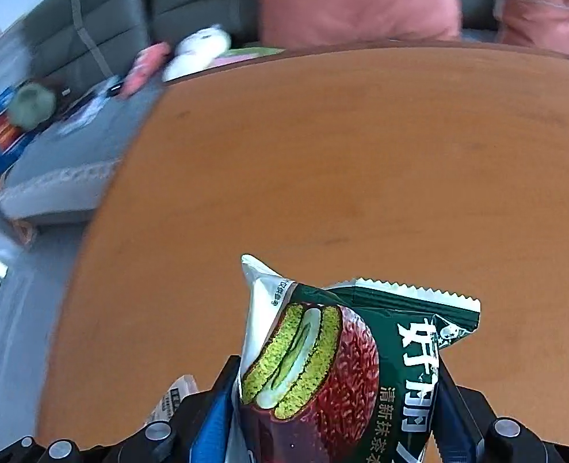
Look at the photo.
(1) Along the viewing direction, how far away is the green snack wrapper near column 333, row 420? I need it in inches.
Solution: 3.5 in.
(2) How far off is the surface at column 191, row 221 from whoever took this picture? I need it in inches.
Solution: 11.7 in.
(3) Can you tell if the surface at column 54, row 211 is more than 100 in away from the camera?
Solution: Nope.
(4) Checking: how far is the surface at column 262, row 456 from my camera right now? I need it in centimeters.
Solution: 8.6 cm.
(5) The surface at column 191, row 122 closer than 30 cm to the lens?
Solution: Nope.
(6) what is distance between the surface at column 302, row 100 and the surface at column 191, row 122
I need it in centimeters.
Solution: 13.0 cm.
